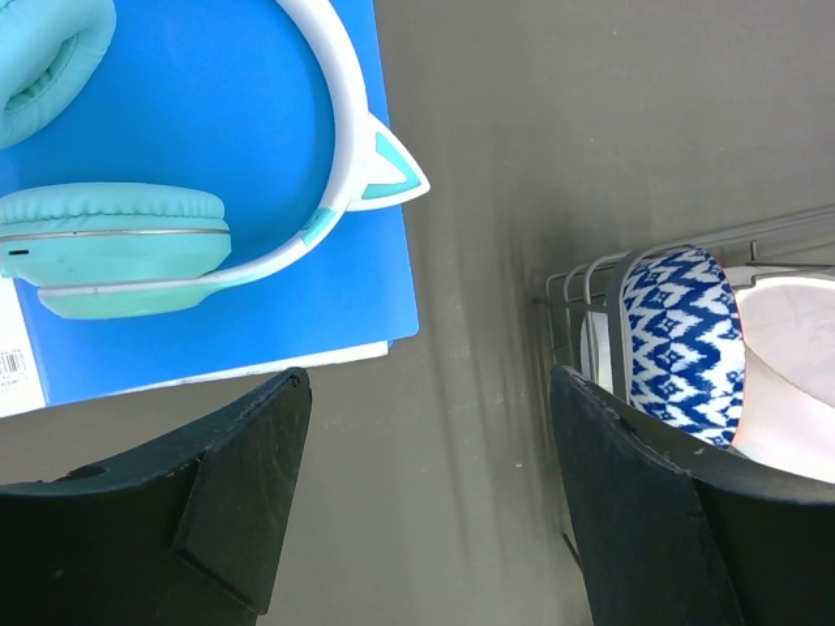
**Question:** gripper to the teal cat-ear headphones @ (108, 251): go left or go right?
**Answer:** left

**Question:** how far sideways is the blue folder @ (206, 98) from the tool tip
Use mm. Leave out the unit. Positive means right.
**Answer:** -116

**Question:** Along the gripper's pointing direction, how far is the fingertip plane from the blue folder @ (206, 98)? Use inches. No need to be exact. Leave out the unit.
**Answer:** 7

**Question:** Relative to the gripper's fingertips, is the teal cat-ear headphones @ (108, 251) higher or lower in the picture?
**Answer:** higher

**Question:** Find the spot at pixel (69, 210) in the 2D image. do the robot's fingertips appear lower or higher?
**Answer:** lower

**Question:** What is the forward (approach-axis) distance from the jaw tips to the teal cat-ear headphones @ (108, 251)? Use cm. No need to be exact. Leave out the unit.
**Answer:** 6

